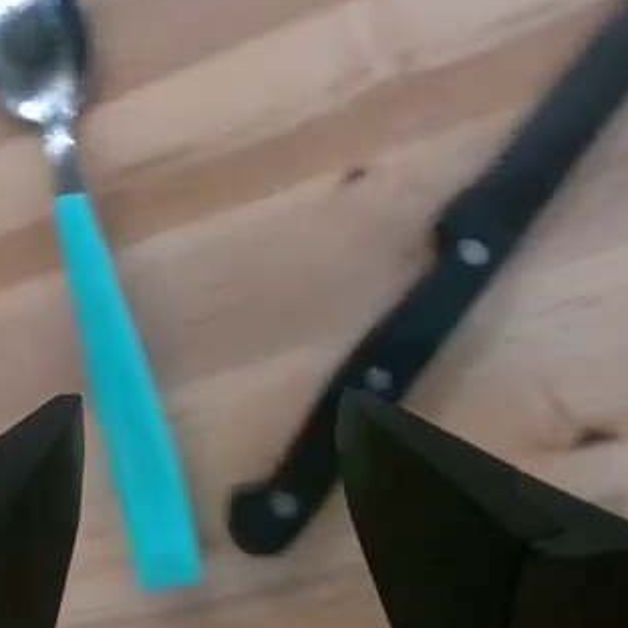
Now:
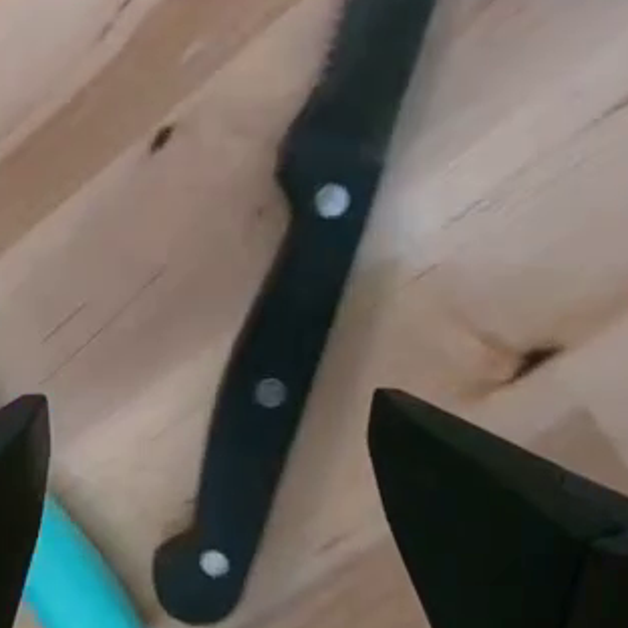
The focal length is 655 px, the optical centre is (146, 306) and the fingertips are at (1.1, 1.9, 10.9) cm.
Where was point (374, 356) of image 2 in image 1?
[462, 393]
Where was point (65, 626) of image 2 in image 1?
[142, 513]
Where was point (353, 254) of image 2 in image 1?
[466, 308]
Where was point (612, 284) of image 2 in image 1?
out of view
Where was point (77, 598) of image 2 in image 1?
[159, 495]
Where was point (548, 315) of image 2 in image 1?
[612, 403]
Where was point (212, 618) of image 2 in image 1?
[264, 551]
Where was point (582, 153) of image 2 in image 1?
out of view
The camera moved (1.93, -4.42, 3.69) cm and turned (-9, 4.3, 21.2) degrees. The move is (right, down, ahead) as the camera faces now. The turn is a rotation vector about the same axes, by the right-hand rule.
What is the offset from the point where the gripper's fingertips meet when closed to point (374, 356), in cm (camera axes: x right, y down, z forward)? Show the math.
In image 1: (462, 393)
Lens distortion: small
Without the rotation = (462, 393) rotated by (9, -4.3, -21.2) degrees = (397, 183)
Shift in y = 183 - 356 = -173 px
Pixels from centre = 183 - 306 = -123 px
Depth = (focal length * move down - pixels from centre * move ahead) / shift = (655 * (-4.42) - (-123) * 3.69) / (-173) = (-2895.1 - (-453.87)) / (-173) = -2441.23 / (-173) = 14.1 cm
Right of the camera = (x - centre x) * depth / focal length = (374 - 146) * 14.1 / 655 = 4.9 cm
Down from the camera = (y - centre y) * depth / focal length = (356 - 306) * 14.1 / 655 = 1.1 cm
From the fingertips = (right, down, depth) - fingertips = (4.9, 1.1, 14.1) - (1.1, 1.9, 10.9) = (3.8, -0.8, 3.2) cm
Would the fingertips close on that exact spot? no
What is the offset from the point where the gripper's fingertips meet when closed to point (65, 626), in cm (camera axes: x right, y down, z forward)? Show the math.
In image 1: (142, 513)
Lens distortion: small
Without the rotation = (142, 513) rotated by (9, -4.3, -21.2) degrees = (149, 403)
Shift in y = 403 - 626 = -223 px
Pixels from centre = 403 - 306 = 97 px
Depth = (focal length * move down - pixels from centre * move ahead) / shift = (655 * (-4.42) - 97 * 3.69) / (-223) = (-2895.1 - 357.93) / (-223) = -3253.03 / (-223) = 14.6 cm
Right of the camera = (x - centre x) * depth / focal length = (65 - 146) * 14.6 / 655 = -1.8 cm
Down from the camera = (y - centre y) * depth / focal length = (626 - 306) * 14.6 / 655 = 7.1 cm
From the fingertips = (right, down, depth) - fingertips = (-1.8, 7.1, 14.6) - (1.1, 1.9, 10.9) = (-2.9, 5.2, 3.7) cm
Would the fingertips close on that exact spot? no
